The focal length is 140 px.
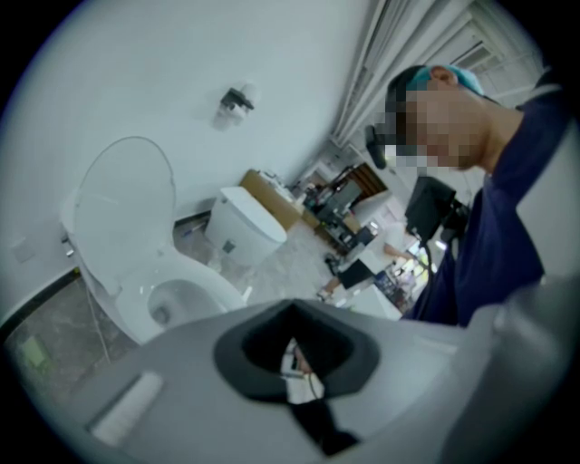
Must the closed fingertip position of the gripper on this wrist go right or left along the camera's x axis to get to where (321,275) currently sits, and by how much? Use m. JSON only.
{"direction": "right", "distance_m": 0.521}

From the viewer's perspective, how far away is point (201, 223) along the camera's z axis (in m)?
1.201

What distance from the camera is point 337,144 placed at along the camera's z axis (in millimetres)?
3568

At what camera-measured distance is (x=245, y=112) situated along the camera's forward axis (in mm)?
591

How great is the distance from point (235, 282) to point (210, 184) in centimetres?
84.1

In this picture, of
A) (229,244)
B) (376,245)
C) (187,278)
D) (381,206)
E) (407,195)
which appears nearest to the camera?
(187,278)

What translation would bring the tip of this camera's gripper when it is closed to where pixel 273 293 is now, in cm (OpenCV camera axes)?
(-17.2, 52.2, 113.0)

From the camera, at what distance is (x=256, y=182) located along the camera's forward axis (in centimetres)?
144.1

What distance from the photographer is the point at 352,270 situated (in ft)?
4.937

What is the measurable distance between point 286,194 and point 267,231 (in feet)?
2.682

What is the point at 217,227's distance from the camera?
3.463 ft

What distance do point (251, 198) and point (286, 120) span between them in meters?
0.877

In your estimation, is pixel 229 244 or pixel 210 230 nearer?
pixel 229 244

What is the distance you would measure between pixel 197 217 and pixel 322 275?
2013 mm

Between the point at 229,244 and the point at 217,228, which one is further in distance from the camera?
the point at 217,228

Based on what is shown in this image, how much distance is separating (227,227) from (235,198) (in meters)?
0.238

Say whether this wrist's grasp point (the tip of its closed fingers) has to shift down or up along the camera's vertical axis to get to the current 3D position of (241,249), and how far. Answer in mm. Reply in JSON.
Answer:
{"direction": "down", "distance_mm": 85}

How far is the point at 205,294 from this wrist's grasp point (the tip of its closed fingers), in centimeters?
55.7

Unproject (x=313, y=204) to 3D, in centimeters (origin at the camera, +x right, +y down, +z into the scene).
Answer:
(69.8, -88.6, 409.7)

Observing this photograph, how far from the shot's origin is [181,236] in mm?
953

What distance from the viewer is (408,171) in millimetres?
2287

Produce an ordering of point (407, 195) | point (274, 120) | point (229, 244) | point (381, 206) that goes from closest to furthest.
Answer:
point (229, 244)
point (274, 120)
point (407, 195)
point (381, 206)

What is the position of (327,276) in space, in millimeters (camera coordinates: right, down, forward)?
(682, 802, 2389)

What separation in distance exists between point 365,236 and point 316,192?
2.149m

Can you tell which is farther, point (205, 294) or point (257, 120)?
point (257, 120)

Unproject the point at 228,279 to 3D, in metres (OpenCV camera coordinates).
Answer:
(-0.496, 0.375, 1.016)

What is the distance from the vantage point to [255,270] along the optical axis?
51.34 inches
